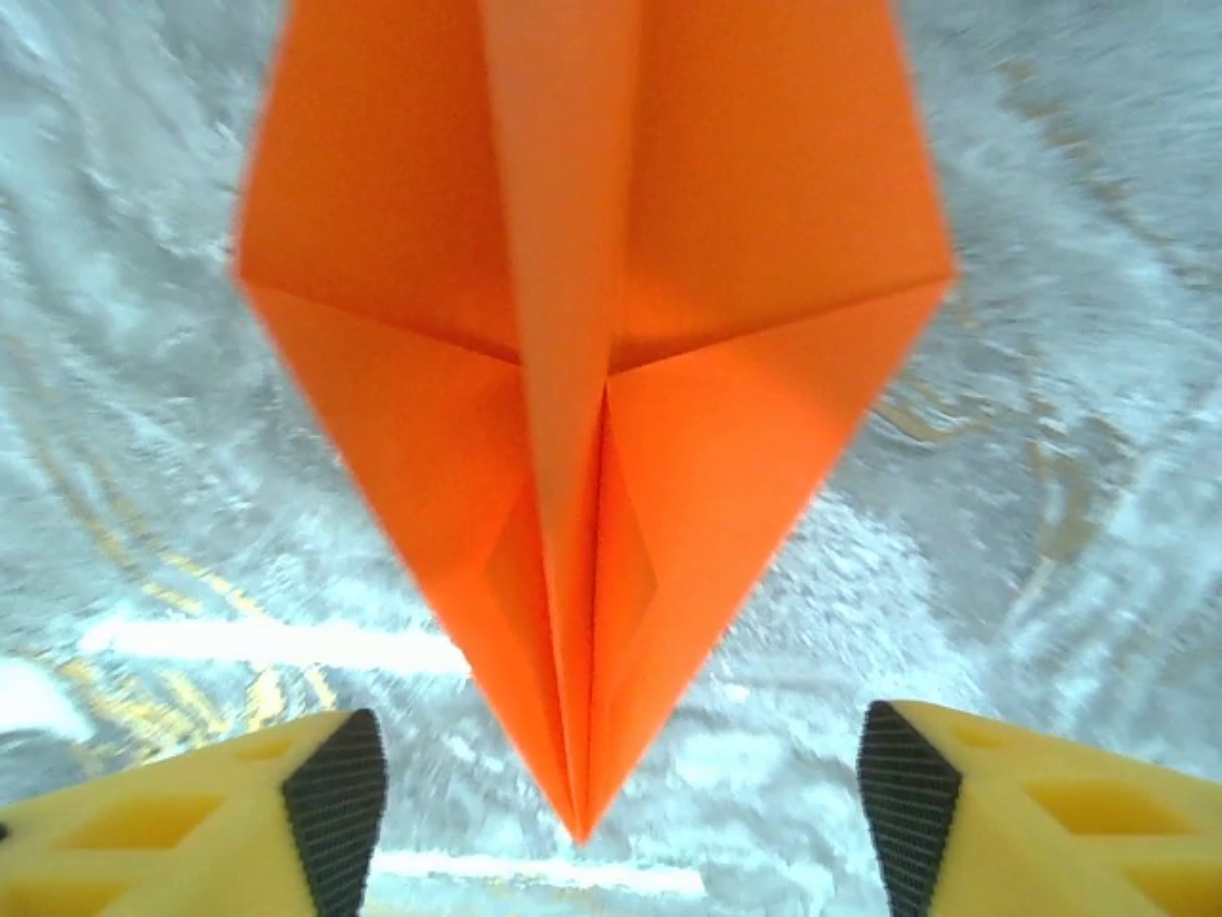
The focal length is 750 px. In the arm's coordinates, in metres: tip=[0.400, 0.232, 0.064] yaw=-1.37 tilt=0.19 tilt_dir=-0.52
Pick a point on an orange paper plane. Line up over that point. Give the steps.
Orange paper plane: pixel (659, 186)
Spot straight below the gripper: (587, 578)
Offset right in the picture ≈ 0.011 m
Offset up in the picture ≈ 0.067 m
Picture right, in the arm's axes = (cos(yaw), sin(yaw)) = (cos(-1.37), sin(-1.37)) = (0.199, -0.980)
Picture up, in the arm's axes = (-sin(yaw), cos(yaw)) = (0.980, 0.199)
Move = offset right × picture right + offset up × picture up = 0.011 × (0.199, -0.980) + 0.067 × (0.980, 0.199) = (0.068, 0.003) m
Goal = tip + move = (0.400, 0.232) + (0.068, 0.003) = (0.468, 0.235) m
Distance to move = √(0.068² + 0.003²) = 0.068 m
Lined up before moving (within 0.02 m)? 0.068 ≥ 0.02, so no
